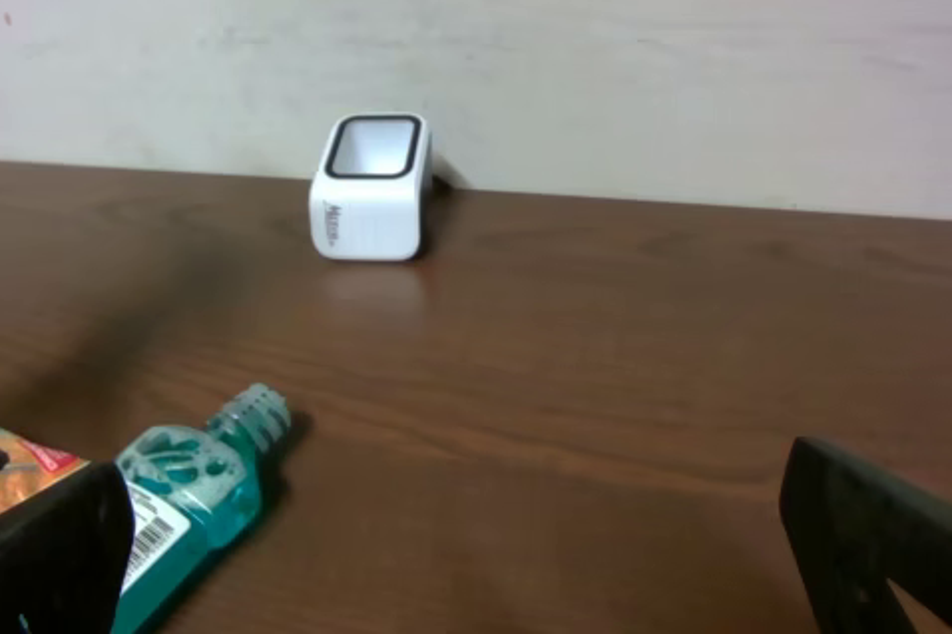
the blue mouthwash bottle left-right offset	112 mm left.
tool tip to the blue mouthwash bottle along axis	149 mm.
